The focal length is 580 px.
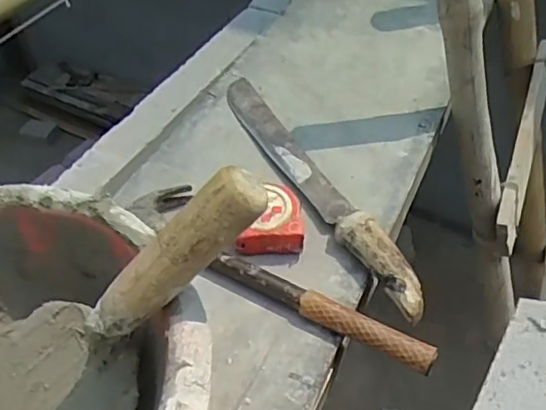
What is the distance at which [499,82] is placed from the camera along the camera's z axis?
1.057 m

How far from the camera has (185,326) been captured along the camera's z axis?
335mm

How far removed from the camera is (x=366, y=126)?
0.761 metres

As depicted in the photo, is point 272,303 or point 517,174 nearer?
point 272,303

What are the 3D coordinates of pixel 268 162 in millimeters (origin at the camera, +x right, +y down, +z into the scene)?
(-6, -51, 709)

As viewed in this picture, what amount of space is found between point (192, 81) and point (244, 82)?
23.8 cm

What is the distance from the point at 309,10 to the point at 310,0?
0.027 meters

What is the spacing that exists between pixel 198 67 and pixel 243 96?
29.8 centimetres

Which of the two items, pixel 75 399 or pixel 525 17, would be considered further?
pixel 525 17

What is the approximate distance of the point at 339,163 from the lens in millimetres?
702

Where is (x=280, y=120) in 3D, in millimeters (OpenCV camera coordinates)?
(10, -111, 768)

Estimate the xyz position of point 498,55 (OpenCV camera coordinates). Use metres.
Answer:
(0.393, -0.260, 1.016)

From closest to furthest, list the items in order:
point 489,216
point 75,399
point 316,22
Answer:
point 75,399
point 489,216
point 316,22

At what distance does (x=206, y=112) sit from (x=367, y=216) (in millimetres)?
292

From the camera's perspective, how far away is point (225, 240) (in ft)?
1.016

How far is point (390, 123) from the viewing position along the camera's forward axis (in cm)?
75.8

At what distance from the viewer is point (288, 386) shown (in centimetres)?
51.6

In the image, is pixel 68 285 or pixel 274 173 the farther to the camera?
pixel 274 173

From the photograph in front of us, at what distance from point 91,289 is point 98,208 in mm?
80

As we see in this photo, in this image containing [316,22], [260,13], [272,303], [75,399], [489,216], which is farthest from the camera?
[260,13]

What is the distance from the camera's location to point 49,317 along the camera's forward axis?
40.5cm

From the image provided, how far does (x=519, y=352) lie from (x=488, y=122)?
0.445m

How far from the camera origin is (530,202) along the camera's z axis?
123.8 centimetres
